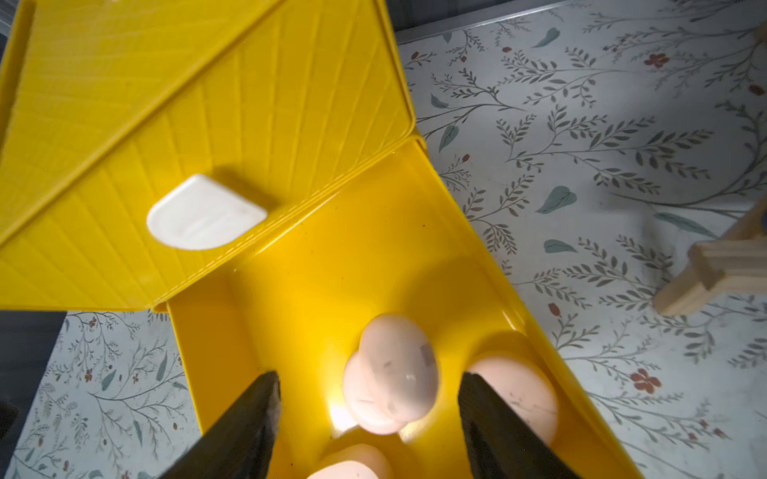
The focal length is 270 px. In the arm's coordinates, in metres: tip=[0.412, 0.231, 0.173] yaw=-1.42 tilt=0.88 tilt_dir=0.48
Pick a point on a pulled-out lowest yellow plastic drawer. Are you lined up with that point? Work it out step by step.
Pulled-out lowest yellow plastic drawer: at (311, 282)
Where the gripper would land if lowered vertically: (441, 360)
Error right in the image ≈ -0.080 m
Error up in the image ≈ 0.054 m
Image right, in the arm's axes = (cos(yaw), sin(yaw)) = (cos(-1.42), sin(-1.42)) = (0.150, -0.989)
Image up, in the arm's axes = (-sin(yaw), cos(yaw)) = (0.989, 0.150)
Move = error right · image right + error up · image up = -0.080 · (0.150, -0.989) + 0.054 · (0.989, 0.150) = (0.041, 0.087) m
Target = tip + move = (0.412, 0.231) + (0.041, 0.087) = (0.453, 0.318) m
Distance to move = √(0.041² + 0.087²) = 0.096 m
Lined up (within 0.02 m)? 0.096 ≥ 0.02, so no
